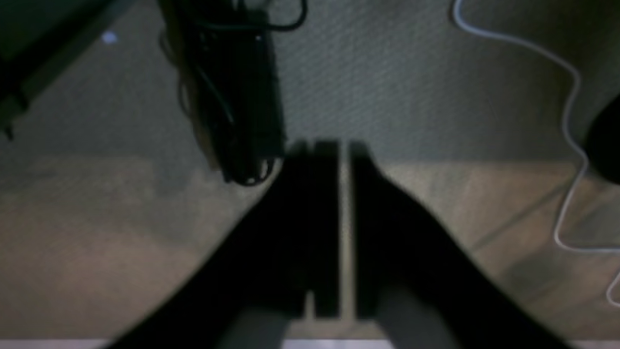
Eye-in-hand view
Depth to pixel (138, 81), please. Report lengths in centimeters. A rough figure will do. 34
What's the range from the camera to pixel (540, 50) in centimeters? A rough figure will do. 32
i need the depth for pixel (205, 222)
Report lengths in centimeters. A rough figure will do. 42
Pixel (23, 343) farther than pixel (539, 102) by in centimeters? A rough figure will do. 20
